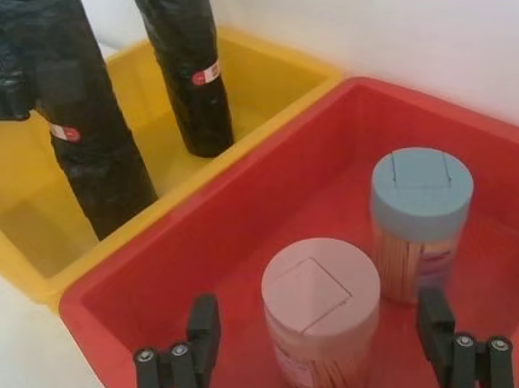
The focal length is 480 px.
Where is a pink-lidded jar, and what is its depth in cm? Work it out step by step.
Position in the image: (320, 303)
Edge pixels: (266, 318), (379, 318)
Span in pixels = 379 - 266 = 113 px
True span: about 4.5 cm
Distance = focal length * true span / span in pixels = 480 * 4.5 / 113 = 19.1 cm
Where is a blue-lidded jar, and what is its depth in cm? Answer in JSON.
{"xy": [423, 215], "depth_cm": 21.8}
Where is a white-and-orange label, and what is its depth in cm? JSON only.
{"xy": [60, 131], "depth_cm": 26.8}
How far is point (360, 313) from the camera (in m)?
0.183
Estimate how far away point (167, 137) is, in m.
0.401
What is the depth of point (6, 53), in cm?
23.2
